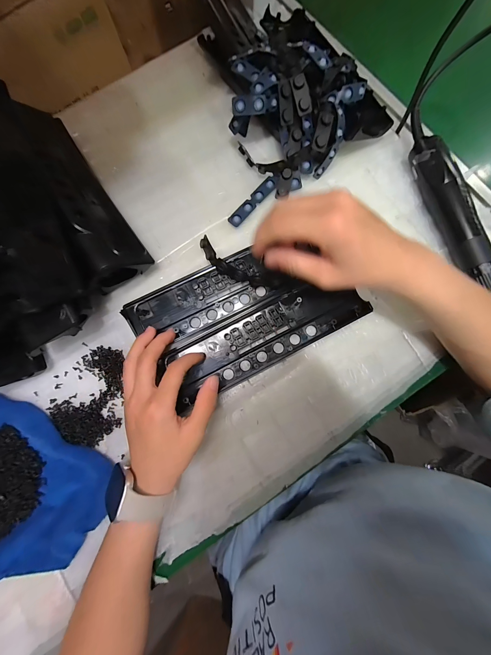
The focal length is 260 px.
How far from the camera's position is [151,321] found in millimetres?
309

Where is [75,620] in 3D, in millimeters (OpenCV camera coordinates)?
(-152, 261, 231)

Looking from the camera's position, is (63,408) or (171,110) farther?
(171,110)

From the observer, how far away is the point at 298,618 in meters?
0.182

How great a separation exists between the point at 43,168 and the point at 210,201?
0.593ft

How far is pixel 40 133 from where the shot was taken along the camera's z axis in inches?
11.69

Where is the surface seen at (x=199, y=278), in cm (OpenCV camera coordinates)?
(-5.6, -5.9, 31.2)

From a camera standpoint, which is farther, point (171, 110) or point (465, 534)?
point (171, 110)

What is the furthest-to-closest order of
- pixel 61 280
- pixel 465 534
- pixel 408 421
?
pixel 408 421 > pixel 61 280 > pixel 465 534

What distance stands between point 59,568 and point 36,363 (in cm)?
21.3

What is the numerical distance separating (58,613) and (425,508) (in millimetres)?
364

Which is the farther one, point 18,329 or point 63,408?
point 63,408

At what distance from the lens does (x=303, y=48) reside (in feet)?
0.971

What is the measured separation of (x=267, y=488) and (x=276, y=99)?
0.446 metres

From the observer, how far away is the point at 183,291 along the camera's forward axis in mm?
314

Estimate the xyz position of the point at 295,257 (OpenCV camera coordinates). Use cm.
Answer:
(4.4, -6.1, 22.6)

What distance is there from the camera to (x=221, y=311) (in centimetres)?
31.4

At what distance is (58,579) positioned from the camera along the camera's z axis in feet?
0.869

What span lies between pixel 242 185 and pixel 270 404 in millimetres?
283

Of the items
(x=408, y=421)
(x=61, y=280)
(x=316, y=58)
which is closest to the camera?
(x=61, y=280)

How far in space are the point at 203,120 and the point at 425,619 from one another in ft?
1.765

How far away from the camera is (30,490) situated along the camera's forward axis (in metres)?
0.277

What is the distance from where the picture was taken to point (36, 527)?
27.1cm
